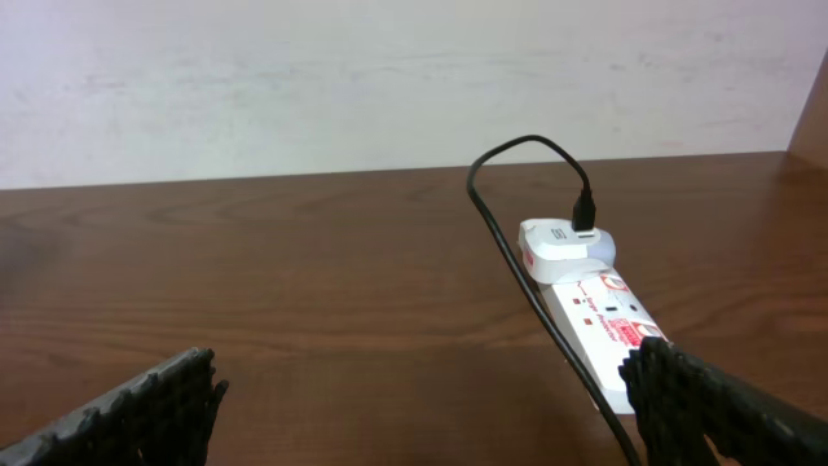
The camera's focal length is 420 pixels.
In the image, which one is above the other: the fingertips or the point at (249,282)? The point at (249,282)
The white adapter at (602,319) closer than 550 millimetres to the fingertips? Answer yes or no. Yes
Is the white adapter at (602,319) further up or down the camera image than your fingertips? Up
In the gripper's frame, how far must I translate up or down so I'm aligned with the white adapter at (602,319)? Down 112 millimetres
